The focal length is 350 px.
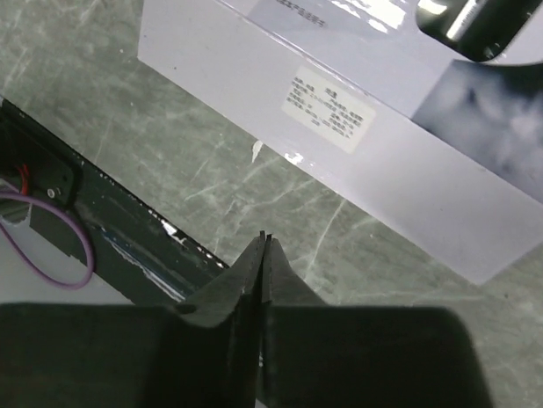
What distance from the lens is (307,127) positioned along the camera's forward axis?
0.666ft

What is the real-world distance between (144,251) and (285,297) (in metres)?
0.31

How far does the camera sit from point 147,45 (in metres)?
0.23

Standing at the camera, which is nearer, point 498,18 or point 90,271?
point 498,18

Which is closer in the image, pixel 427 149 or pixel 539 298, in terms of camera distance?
pixel 427 149

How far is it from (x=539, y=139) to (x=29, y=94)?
43.2 centimetres

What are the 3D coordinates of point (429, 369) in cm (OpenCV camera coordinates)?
(1.4, 1.5, 3.0)

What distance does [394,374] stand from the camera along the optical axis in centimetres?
3.0

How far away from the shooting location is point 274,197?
11.36 inches

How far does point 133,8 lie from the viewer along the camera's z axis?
0.28 metres

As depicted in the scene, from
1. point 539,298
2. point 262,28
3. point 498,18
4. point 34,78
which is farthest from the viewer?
point 34,78

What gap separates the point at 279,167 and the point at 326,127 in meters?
0.09

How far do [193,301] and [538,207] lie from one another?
175mm

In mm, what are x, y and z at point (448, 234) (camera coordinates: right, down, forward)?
(97, 17, 187)

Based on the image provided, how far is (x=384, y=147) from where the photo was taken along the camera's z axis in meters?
0.19

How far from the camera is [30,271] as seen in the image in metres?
0.44

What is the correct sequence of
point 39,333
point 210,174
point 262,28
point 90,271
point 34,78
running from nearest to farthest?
point 39,333, point 262,28, point 210,174, point 34,78, point 90,271

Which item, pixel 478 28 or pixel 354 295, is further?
pixel 354 295

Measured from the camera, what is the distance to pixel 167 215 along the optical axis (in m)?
0.34

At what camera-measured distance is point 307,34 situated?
0.18 m

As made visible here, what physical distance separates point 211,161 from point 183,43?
10.6cm

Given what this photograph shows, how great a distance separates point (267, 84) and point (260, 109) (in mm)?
16

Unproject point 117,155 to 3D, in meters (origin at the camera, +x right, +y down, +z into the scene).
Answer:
(-0.150, -0.047, 0.337)
